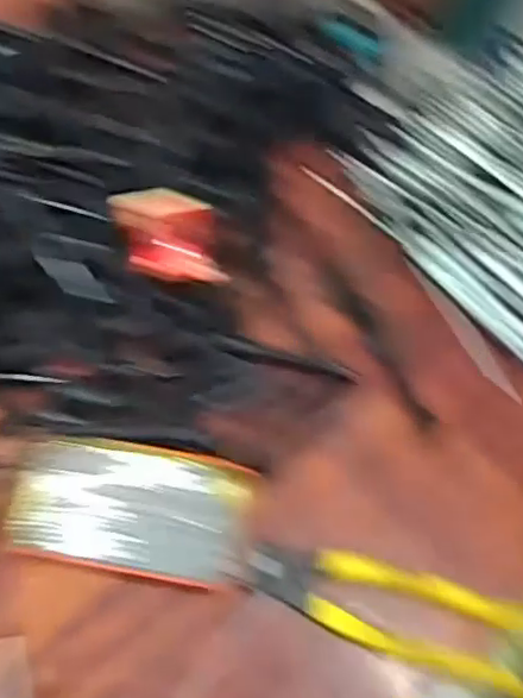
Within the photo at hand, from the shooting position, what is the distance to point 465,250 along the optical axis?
0.52 m

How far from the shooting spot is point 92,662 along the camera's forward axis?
40.3 cm

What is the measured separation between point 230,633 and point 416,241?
0.995 ft

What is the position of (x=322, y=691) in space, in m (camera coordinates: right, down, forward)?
(0.035, 0.195, 0.407)

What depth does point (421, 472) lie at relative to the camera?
46.0 cm

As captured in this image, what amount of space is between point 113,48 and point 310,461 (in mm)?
408

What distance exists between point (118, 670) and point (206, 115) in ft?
1.36

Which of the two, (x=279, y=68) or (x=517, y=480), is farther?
(x=279, y=68)

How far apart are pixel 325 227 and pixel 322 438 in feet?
0.56

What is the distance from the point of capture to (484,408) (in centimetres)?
48.1

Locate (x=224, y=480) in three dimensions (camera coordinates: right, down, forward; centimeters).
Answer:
(-2.4, 8.2, 44.2)

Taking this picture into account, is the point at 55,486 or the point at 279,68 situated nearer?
the point at 55,486

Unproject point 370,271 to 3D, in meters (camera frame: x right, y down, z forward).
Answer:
(0.080, -0.057, 0.529)

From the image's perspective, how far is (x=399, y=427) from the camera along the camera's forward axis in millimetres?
471

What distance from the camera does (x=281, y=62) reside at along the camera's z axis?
0.61m

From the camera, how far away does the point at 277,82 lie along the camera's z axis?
1.950ft

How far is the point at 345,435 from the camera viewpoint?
1.530 feet

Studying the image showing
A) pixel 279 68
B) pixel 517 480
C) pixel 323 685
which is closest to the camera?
pixel 323 685

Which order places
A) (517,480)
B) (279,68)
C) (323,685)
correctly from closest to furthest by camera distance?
(323,685), (517,480), (279,68)

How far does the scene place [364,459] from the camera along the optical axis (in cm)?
46.0

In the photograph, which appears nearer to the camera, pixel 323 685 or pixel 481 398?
pixel 323 685

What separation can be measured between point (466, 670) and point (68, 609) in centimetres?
23.1

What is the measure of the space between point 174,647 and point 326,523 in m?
0.12
